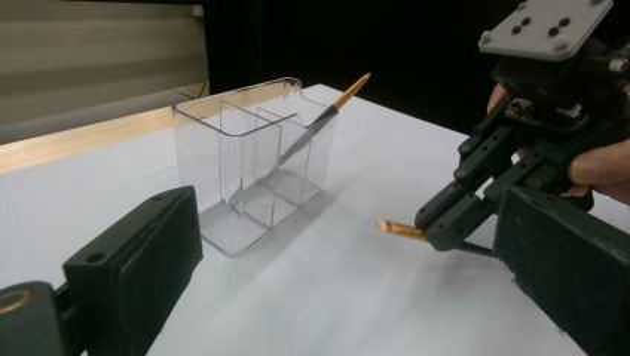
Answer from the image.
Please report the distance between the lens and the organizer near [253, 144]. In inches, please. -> About 7.9 in
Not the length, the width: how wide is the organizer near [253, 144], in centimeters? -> About 12.5 cm
